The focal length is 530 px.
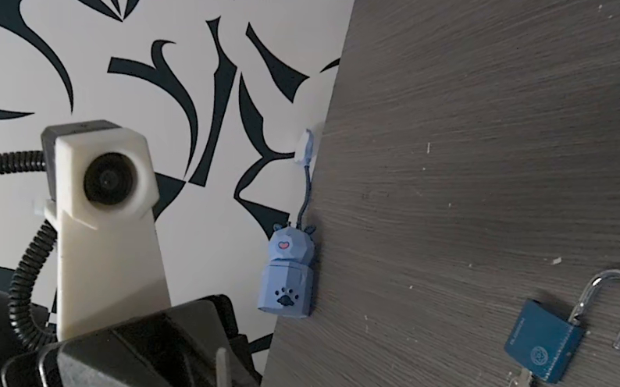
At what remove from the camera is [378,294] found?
0.51 m

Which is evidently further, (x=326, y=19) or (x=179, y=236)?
(x=326, y=19)

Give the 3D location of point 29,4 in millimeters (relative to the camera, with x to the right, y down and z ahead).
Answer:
(-353, -221, 640)

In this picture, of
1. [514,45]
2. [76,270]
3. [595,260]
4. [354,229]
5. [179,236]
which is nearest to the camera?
[76,270]

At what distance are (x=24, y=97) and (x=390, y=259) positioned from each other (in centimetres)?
48.7

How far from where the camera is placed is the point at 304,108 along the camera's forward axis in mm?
796

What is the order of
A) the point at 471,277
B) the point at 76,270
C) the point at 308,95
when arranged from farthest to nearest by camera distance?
the point at 308,95
the point at 471,277
the point at 76,270

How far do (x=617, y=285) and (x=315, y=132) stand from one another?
51.8cm

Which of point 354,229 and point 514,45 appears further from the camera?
point 354,229

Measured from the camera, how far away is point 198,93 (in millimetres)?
731

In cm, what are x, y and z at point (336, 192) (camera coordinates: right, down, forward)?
(2.7, 0.2, 64.5)

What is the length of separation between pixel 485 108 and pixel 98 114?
477mm

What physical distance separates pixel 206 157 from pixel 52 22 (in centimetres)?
25.3

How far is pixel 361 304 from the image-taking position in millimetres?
528

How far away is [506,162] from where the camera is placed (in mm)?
408

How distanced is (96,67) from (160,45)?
0.294 ft

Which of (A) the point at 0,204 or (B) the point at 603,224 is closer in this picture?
(B) the point at 603,224

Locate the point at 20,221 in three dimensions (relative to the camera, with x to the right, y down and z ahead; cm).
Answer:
(-37.4, 3.3, 63.2)

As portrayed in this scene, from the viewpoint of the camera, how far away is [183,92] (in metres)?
0.72

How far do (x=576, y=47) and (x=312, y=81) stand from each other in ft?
1.49

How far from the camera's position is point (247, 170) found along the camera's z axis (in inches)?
29.99

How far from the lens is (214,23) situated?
739 mm

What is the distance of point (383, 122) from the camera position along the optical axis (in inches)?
23.16
